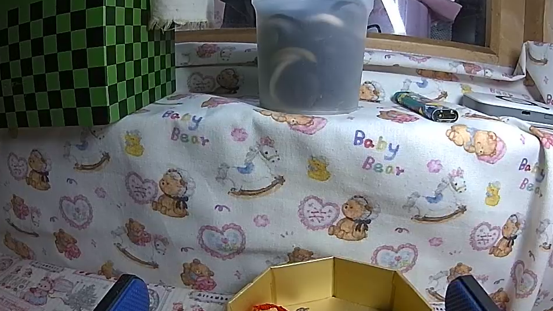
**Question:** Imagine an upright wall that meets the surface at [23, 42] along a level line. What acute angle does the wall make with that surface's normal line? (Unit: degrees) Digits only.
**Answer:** 86

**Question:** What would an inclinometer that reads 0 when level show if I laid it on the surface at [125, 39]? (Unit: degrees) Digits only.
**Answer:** 89

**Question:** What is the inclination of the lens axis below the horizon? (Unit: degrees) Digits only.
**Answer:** 16

